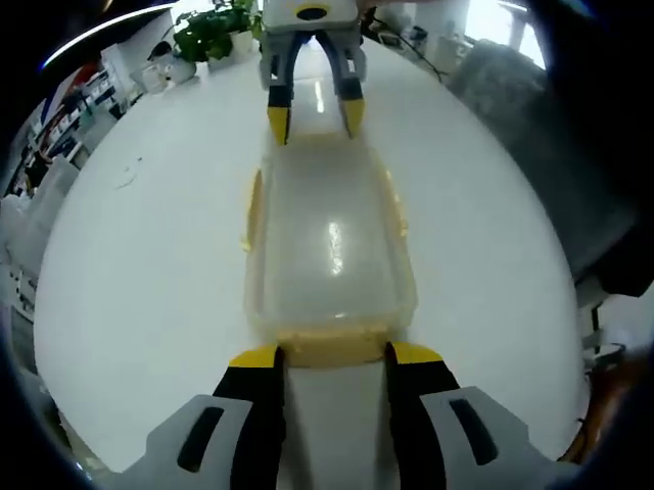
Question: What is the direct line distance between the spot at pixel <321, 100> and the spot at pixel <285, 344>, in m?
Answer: Roughly 0.314 m in a straight line.

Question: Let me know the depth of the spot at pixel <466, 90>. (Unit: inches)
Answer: 11.7 in from the camera.

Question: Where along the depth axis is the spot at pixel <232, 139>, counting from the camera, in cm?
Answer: About 23.3 cm.

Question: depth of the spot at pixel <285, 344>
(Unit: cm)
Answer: Roughly 11.5 cm from the viewpoint.

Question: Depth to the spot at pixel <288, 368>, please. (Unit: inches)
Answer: Roughly 4.7 in.

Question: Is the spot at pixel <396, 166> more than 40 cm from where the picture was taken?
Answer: No.

